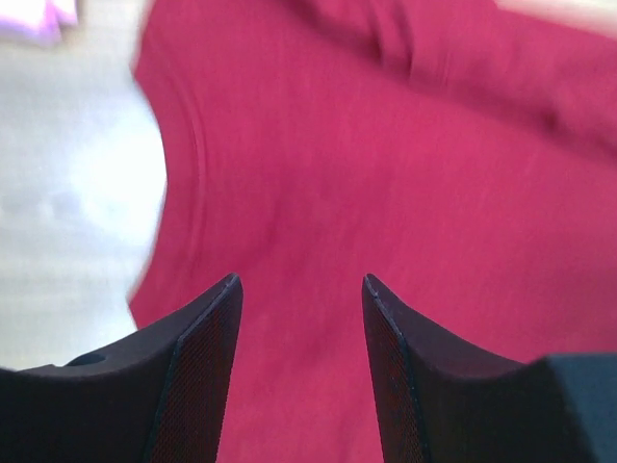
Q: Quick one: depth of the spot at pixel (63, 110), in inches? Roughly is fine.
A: 9 in
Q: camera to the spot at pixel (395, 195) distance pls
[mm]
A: 266 mm
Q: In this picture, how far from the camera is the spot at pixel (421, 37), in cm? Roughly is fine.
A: 26 cm
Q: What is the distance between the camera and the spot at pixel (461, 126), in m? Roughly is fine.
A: 0.27 m
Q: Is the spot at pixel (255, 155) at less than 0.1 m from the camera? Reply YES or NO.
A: NO
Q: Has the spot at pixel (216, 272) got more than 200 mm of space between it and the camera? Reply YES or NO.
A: YES
